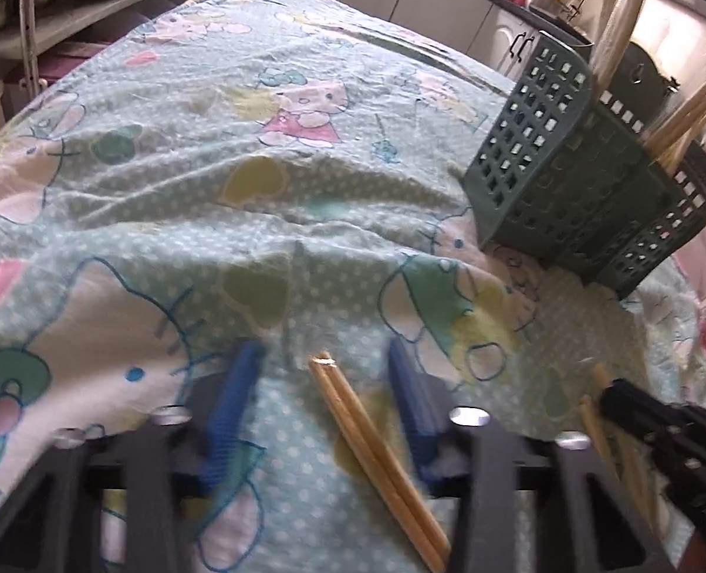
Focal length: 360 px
Less than 490 mm between the lens and the spot at pixel (x=228, y=84)? (Y/N) Y.
Less than 70 mm between the lens and the table near (x=175, y=136)? (Y/N) N.
Less than 900 mm between the lens and the spot at pixel (x=281, y=3)? (Y/N) Y.
Less than 40 mm between the lens and the spot at pixel (x=150, y=443)? (Y/N) N.
Less than 90 mm between the lens and the spot at pixel (x=252, y=104)? (Y/N) N.
Less than 98 mm between the lens and the spot at pixel (x=74, y=455)? (Y/N) Y.
Depth reading at the spot at pixel (x=368, y=227)? Use millimetres. No need to be exact. 175 mm.
